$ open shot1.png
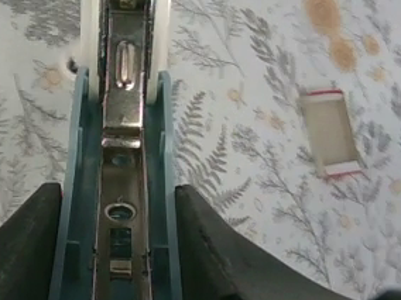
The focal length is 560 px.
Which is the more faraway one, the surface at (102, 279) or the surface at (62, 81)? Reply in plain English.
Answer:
The surface at (62, 81), by depth.
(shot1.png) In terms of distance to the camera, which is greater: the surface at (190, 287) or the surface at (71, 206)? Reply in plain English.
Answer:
Farther: the surface at (71, 206)
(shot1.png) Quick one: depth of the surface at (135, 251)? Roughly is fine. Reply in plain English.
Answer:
The surface at (135, 251) sits about 5in away.
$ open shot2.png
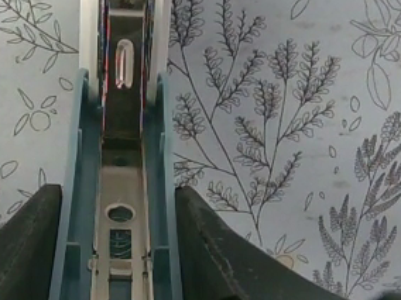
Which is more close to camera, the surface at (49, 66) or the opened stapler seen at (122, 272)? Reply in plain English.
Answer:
Should be the opened stapler seen at (122, 272).
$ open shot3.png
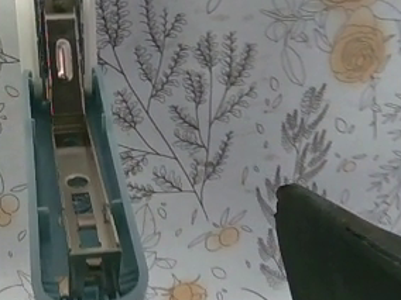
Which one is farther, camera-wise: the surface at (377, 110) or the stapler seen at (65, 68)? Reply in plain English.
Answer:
It's the surface at (377, 110).
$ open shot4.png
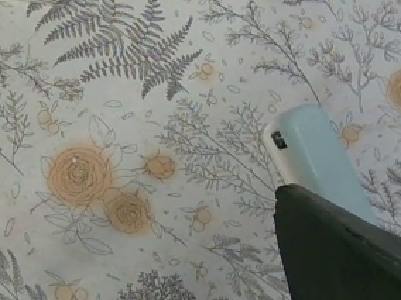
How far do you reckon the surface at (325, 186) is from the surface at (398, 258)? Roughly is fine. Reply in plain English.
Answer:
The distance is about 11in.
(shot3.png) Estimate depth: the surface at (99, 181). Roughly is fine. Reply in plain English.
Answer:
That's 6in.
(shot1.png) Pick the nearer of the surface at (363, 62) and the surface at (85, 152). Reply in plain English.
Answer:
The surface at (85, 152) is closer to the camera.
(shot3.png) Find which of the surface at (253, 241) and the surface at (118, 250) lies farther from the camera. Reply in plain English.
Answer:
The surface at (253, 241) is further.
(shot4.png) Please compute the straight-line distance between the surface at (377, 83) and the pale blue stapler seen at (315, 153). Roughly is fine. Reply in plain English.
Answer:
Just about 5in.
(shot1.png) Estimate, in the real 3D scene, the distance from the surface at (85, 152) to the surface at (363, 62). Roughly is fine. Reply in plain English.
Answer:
About 16in.
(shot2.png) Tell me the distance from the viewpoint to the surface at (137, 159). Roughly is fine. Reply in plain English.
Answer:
The surface at (137, 159) sits about 6in away.
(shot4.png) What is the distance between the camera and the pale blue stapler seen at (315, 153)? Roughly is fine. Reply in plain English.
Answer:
That's 14in.
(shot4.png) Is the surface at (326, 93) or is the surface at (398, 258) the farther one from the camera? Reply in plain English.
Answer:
The surface at (326, 93) lies farther out.
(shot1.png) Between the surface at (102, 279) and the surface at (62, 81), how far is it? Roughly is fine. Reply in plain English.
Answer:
~10in
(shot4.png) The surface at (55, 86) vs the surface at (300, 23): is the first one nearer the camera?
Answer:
Yes
